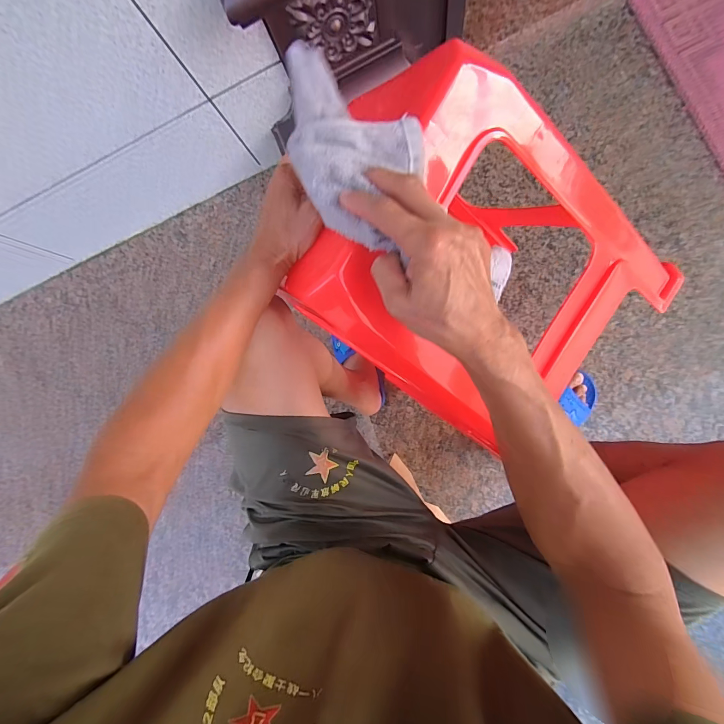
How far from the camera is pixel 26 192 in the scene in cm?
75.3

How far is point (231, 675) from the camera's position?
228mm

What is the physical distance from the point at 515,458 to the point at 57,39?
826 mm

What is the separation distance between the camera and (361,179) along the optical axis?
0.982 ft

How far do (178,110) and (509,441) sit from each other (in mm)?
831

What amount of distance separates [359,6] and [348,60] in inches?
3.75

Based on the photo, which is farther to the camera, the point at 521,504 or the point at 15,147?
the point at 15,147

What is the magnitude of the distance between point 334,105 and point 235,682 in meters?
0.428

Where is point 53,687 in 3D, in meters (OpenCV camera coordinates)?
(-0.149, 0.157, 0.174)

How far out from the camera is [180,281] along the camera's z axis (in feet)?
3.221

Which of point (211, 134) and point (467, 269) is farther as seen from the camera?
point (211, 134)

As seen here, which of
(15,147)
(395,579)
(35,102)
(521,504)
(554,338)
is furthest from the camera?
(15,147)

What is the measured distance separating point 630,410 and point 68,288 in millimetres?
1475

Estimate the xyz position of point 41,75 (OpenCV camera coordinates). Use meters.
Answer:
(-0.498, -0.446, 0.558)

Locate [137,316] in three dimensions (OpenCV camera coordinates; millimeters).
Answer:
(-627, -127, 1003)

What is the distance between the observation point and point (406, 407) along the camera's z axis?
0.861 m

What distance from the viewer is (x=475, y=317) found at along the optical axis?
0.272m

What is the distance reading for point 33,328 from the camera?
1.049m

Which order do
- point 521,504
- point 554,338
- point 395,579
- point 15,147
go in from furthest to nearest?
point 15,147, point 554,338, point 395,579, point 521,504

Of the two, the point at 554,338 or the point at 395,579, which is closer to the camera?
the point at 395,579

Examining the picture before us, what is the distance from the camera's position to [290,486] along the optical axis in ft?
1.514

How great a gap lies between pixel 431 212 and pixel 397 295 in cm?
6.7

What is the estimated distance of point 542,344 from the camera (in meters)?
0.477
